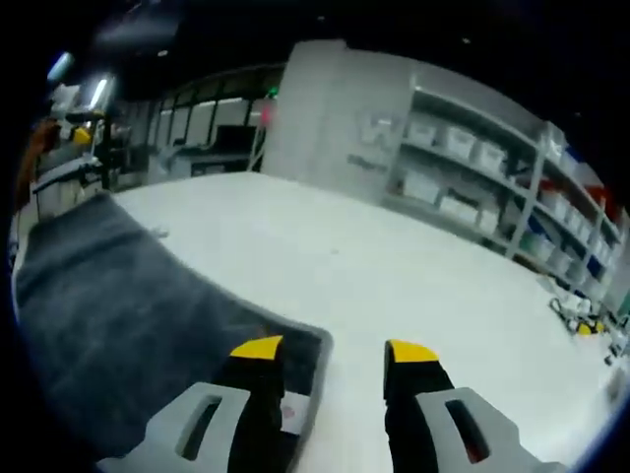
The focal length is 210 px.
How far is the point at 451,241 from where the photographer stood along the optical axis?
2.177 feet

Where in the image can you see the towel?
(118,305)

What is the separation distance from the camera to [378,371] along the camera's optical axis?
168 mm

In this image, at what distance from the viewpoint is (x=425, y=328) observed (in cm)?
23.7

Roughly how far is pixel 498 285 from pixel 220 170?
2588mm

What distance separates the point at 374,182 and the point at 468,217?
3.843 ft

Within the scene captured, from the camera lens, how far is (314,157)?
245.7cm

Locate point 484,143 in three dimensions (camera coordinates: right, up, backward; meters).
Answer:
(1.403, 0.919, -1.318)

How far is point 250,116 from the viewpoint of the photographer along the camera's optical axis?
306.0cm

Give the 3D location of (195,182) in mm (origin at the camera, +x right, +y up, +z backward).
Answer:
(-492, 233, -636)

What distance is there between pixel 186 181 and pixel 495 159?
88.51 inches

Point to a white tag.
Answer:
(292, 414)

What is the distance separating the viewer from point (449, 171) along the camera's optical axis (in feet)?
6.754

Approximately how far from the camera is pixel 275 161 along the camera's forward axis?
2.552 metres

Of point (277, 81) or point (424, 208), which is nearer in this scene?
point (424, 208)

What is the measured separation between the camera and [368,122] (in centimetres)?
218.4

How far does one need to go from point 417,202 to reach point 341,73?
1.914m

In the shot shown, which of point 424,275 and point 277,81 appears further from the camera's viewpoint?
point 277,81
